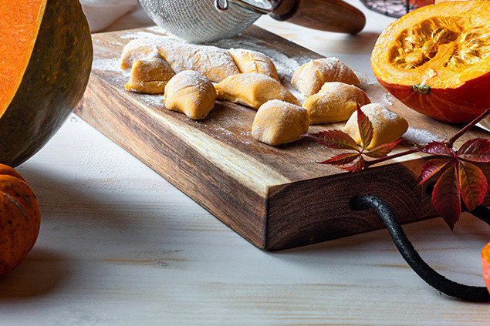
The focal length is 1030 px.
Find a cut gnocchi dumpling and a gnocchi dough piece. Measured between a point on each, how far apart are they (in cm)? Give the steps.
Cut gnocchi dumpling: at (253, 90), depth ≈ 81.4 cm
Gnocchi dough piece: at (183, 57), depth ≈ 90.5 cm
Difference across the image ≈ 7.1 cm
Depth difference = 90.5 - 81.4 = 9.1 cm
Straight-line distance = √(difference across the image² + depth difference²) = √(7.1² + 9.1²) = 11.5 cm
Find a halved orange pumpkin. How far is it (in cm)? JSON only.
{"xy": [452, 58], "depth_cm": 77.8}
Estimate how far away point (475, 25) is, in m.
0.784
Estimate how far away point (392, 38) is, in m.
0.810
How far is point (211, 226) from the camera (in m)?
0.728
